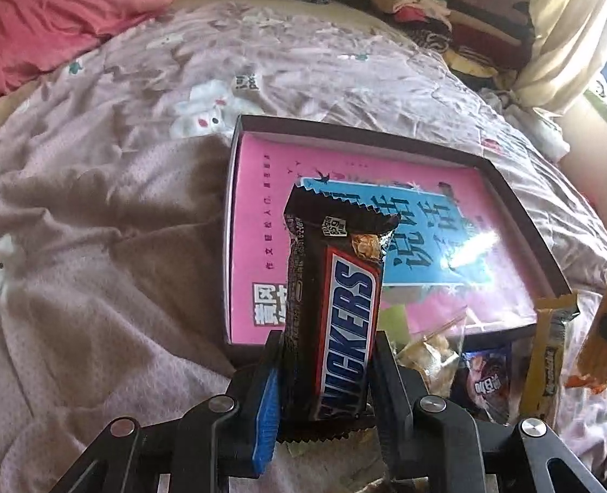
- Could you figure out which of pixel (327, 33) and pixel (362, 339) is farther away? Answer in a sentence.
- That's pixel (327, 33).
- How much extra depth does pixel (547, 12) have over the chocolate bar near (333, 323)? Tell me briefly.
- Roughly 102.0 centimeters.
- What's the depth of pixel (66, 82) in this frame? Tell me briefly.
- Maybe 34.7 centimeters.
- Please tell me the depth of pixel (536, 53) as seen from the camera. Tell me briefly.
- 125.1 centimeters, roughly.
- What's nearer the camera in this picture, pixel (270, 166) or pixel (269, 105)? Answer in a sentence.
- Pixel (270, 166) sits closer.
